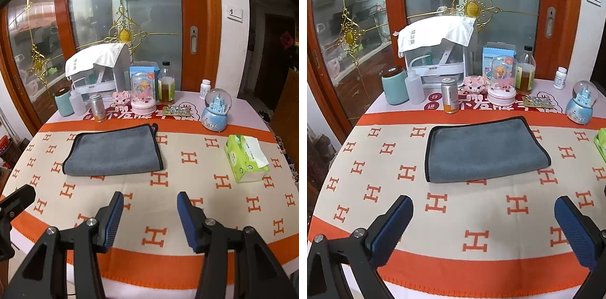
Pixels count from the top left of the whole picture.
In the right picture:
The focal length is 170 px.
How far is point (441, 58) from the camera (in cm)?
58.3
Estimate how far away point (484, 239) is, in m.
0.297
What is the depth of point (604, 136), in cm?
41.5
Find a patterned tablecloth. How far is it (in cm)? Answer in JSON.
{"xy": [455, 224], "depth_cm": 31.6}
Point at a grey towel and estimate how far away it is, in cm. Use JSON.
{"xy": [485, 150], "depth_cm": 43.4}
